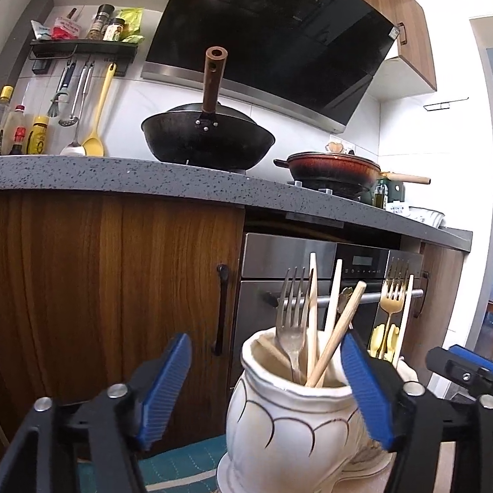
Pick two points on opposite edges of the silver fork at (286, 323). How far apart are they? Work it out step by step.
Real size ≈ 2.2 cm
Edges: (275, 323), (305, 325)
Size in the image = √((305 - 275)² + (325 - 323)²) = 30 px
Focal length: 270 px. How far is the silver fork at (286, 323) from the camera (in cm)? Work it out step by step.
Depth = focal length · real size / size in the image = 270 · 2.2 / 30 = 19.8 cm
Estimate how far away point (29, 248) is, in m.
0.269
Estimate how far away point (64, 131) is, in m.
0.623
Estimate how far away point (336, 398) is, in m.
0.125
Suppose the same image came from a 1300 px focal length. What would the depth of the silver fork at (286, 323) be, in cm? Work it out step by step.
Depth = focal length · real size / size in the image = 1300 · 2.2 / 30 = 95.3 cm
